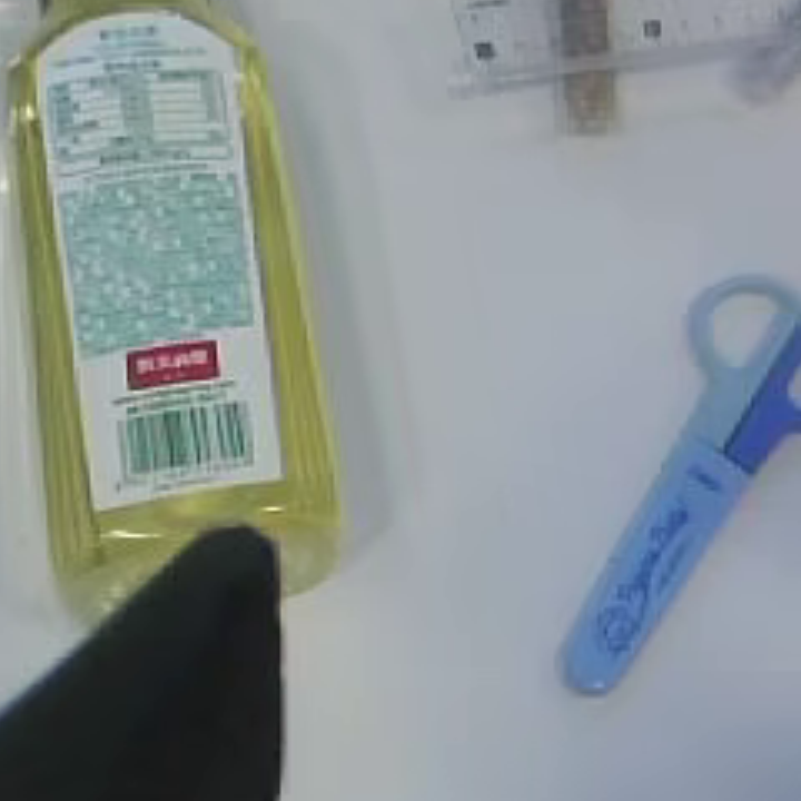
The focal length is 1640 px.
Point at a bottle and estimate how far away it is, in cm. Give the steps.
Position in the image: (181, 392)
Endpoints: (20, 220), (285, 186)
Apparent size = sqrt((285 - 20)^2 + (220 - 186)^2) = 267 px
Physical size: about 5.7 cm
Distance = focal length * physical size / apparent size = 1640 * 5.7 / 267 = 35.0 cm
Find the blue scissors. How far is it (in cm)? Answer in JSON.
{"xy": [752, 412], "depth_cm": 42.3}
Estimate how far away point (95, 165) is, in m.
0.36
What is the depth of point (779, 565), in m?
0.41
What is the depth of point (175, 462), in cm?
33.3
